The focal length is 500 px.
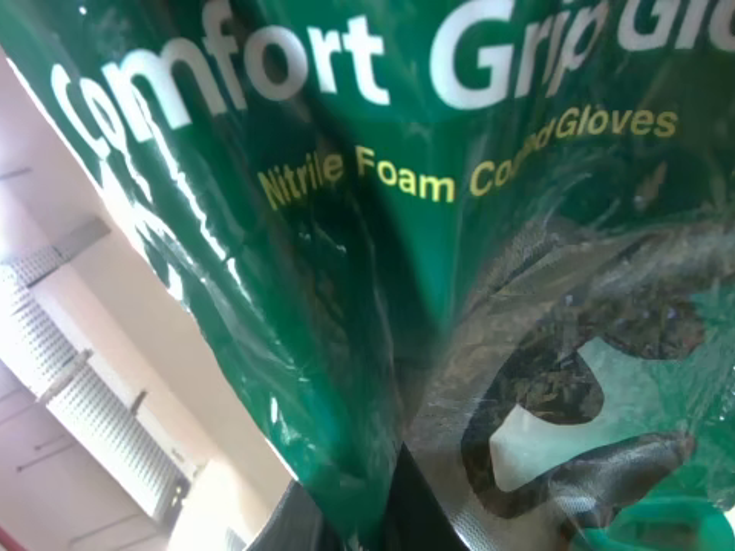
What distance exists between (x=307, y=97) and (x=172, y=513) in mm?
2721

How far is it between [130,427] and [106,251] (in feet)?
3.036

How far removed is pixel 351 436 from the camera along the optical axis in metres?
0.074

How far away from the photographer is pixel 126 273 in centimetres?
265.8

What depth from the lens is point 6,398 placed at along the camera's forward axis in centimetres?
188.6

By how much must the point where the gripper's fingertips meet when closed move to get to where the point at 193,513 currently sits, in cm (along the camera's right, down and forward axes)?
(-88.6, 118.0, 241.5)

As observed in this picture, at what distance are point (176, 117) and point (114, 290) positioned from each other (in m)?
2.938

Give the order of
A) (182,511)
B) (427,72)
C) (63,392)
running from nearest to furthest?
(427,72)
(63,392)
(182,511)

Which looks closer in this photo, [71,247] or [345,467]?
[345,467]

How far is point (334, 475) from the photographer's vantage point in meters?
0.071

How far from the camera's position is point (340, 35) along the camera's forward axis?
6.3 centimetres

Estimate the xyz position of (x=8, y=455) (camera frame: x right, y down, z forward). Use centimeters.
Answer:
(-145.9, 73.1, 197.7)

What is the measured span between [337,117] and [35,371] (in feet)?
7.441

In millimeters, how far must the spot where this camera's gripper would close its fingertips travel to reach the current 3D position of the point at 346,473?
24

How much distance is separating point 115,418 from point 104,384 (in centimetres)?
16.8

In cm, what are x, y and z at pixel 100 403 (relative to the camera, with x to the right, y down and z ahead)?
(-120.7, 57.8, 221.4)

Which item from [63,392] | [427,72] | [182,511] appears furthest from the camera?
[182,511]

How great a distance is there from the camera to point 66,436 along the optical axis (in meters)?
1.994

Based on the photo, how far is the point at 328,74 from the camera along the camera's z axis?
6.7cm

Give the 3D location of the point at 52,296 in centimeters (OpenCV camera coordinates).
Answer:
(-142.8, 9.4, 221.7)

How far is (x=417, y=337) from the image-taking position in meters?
0.089

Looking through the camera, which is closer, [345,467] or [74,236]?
[345,467]

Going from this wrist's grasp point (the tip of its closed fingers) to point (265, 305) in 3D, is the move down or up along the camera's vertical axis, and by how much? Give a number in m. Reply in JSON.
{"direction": "up", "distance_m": 0.030}

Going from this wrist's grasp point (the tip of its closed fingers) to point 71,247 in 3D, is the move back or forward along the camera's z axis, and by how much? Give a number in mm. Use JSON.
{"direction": "forward", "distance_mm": 2346}

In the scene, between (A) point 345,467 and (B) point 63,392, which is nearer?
(A) point 345,467

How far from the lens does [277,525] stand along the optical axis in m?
0.060
